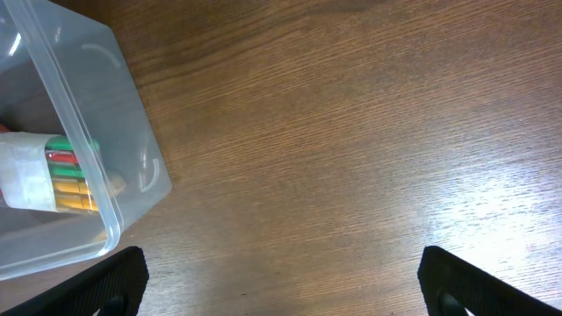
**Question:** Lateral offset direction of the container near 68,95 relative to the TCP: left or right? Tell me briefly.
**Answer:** Left.

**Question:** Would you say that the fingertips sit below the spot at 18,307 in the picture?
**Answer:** No.

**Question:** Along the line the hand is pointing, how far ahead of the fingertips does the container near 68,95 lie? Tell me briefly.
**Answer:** The container near 68,95 is 0.103 metres ahead.

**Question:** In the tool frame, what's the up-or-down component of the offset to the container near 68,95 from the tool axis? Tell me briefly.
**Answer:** Shift 0.033 metres up to line up.

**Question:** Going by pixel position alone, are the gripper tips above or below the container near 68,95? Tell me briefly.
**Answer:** In the image, the gripper tips are below the container near 68,95.

